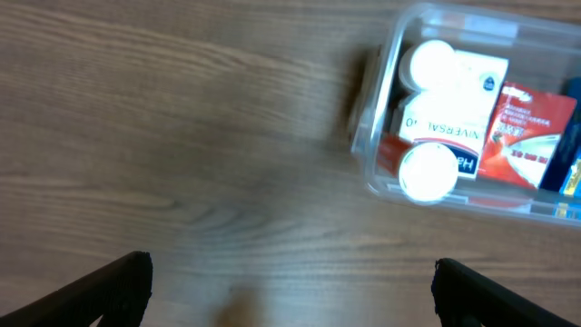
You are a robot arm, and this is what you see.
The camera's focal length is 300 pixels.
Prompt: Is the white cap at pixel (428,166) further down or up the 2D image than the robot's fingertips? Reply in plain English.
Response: The white cap at pixel (428,166) is further up in the 2D image.

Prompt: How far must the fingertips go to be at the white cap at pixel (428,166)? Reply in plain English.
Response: Close to 0.109 metres.

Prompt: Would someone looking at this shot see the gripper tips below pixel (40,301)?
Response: No.

